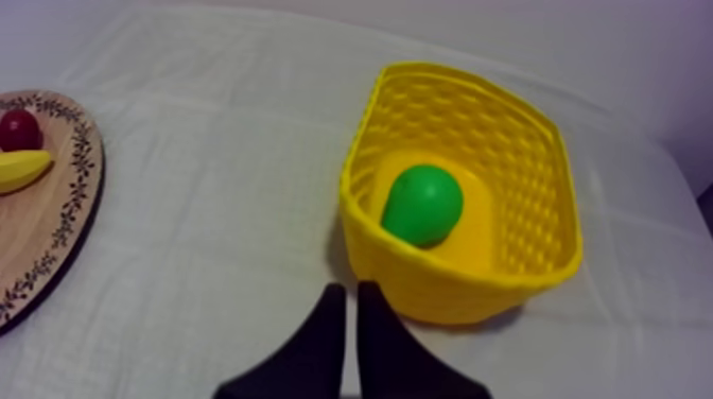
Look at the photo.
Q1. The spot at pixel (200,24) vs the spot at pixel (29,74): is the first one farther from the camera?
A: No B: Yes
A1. B

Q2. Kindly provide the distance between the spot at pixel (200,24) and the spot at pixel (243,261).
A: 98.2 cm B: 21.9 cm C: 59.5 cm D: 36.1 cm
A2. D

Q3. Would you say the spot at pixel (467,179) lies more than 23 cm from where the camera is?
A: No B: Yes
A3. B

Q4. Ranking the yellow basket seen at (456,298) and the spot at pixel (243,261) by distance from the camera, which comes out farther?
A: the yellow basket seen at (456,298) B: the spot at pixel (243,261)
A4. B

